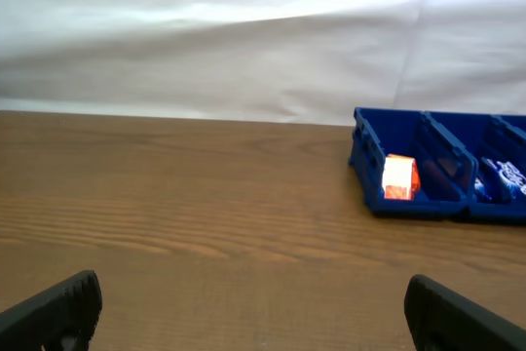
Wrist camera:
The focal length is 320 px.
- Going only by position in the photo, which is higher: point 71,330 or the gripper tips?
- The gripper tips are higher in the photo.
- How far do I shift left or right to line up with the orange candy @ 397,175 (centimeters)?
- Approximately 16.2 centimeters to the right.
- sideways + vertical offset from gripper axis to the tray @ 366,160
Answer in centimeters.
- The gripper should go 13.2 centimeters to the right and 8.5 centimeters down.
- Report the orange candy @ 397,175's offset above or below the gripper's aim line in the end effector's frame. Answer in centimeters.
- Move the gripper 9.2 centimeters down.
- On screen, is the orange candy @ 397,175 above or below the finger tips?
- In the picture, the orange candy @ 397,175 is above the finger tips.
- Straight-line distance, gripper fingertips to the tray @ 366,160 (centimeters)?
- Looks like 34.1 centimeters.
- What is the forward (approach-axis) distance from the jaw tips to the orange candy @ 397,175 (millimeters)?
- Something like 275 millimeters.
